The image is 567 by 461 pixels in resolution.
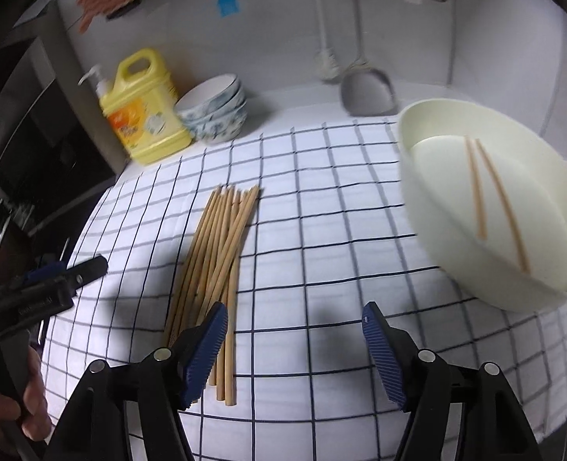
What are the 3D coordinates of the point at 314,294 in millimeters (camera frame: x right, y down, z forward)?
(26, 55, 201)

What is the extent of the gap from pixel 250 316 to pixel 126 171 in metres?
0.464

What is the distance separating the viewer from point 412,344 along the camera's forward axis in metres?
0.074

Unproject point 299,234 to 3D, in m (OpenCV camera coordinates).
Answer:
(0.016, 0.004, 0.243)

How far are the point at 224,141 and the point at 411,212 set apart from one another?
12.57 inches

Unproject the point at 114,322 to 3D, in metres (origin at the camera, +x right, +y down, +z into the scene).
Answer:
(-0.204, 0.104, 0.220)

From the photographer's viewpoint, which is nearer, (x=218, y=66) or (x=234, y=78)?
(x=234, y=78)

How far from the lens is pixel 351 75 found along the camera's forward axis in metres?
0.321

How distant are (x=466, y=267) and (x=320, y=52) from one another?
1.348 ft

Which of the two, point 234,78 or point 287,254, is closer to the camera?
point 287,254

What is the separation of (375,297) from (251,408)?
5.45 inches

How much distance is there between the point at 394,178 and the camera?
0.874 ft

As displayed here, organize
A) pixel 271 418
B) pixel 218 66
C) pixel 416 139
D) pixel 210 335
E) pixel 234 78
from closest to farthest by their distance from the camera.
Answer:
1. pixel 210 335
2. pixel 271 418
3. pixel 416 139
4. pixel 234 78
5. pixel 218 66

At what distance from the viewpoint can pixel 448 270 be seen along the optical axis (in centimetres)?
17.3

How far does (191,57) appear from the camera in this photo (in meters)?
0.337

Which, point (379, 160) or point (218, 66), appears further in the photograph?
point (218, 66)

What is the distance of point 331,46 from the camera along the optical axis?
33.7 centimetres

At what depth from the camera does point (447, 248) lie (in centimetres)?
15.7

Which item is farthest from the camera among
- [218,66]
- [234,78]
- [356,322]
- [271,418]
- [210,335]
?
[218,66]

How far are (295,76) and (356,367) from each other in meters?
0.465

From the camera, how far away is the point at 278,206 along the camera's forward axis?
0.272m

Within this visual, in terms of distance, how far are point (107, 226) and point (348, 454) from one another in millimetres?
447

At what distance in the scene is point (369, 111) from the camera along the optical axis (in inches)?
14.06
